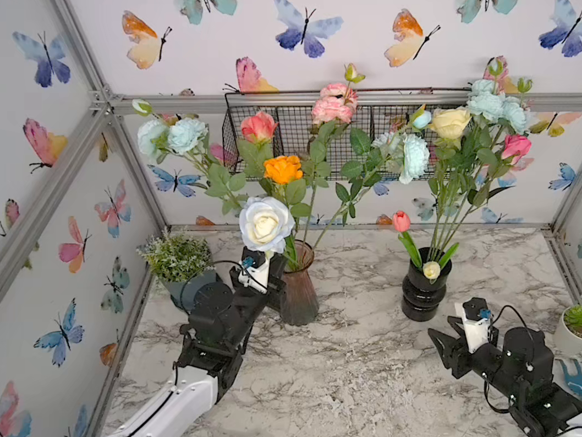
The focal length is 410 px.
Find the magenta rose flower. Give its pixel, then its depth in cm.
(516, 146), 78.2 cm
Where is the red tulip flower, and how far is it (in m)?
(402, 221), 0.823 m
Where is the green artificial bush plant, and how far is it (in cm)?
(176, 258), 93.4 cm
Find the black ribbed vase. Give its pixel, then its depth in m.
(426, 279), 0.788 m
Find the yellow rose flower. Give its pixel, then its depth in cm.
(449, 123), 78.5 cm
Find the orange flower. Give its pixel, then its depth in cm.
(283, 169), 81.4 cm
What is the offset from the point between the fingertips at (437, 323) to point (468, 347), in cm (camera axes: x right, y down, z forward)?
3.2, 2.7, -9.9
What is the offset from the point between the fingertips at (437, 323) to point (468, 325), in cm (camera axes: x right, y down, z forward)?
2.8, -1.2, -10.9
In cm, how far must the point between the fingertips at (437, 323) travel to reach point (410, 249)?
17.7
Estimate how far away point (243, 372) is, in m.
0.94
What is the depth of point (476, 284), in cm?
110.0
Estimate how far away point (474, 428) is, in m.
0.86
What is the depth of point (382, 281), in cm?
111.2
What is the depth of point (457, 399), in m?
0.90
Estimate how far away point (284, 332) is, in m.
1.01
